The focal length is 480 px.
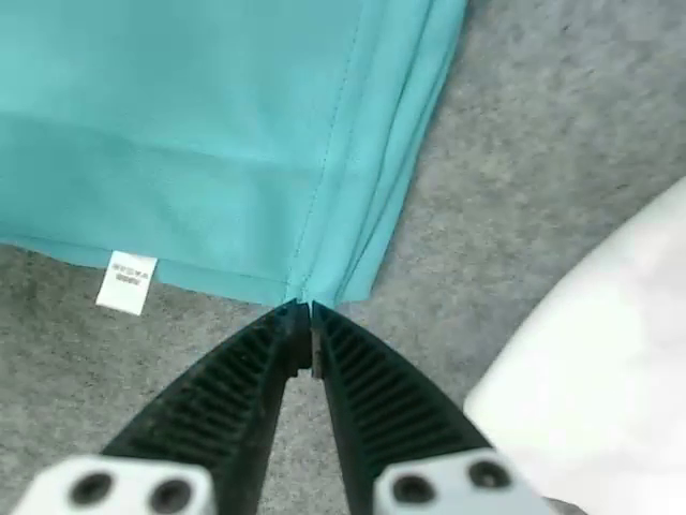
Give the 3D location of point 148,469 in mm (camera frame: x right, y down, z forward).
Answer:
(-31, 33, 75)

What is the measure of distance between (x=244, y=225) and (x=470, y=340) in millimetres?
97

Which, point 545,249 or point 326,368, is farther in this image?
point 545,249

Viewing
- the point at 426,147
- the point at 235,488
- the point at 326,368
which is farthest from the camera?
the point at 426,147

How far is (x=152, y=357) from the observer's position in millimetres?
198

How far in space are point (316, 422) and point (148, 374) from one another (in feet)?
0.24

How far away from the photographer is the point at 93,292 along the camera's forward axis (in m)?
0.19

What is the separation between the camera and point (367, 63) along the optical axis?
0.491 feet

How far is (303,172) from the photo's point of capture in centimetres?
16.2

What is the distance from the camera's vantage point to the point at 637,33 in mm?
147

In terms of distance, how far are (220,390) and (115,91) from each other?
11.2 centimetres

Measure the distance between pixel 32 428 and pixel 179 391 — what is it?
165 millimetres

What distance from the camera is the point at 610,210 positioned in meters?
0.17

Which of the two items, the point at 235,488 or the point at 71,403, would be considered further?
the point at 71,403

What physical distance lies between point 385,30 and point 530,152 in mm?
62

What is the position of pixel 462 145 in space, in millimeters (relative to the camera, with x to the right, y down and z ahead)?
(37, -38, 162)

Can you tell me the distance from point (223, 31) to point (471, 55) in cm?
7.8

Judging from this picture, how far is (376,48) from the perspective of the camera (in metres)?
0.15

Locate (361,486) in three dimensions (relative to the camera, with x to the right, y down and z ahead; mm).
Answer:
(2, 39, 82)

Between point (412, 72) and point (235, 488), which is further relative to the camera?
point (412, 72)

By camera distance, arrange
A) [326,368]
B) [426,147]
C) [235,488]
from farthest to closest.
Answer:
[426,147], [326,368], [235,488]

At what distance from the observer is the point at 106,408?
20.8 centimetres

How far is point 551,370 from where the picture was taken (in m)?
0.18
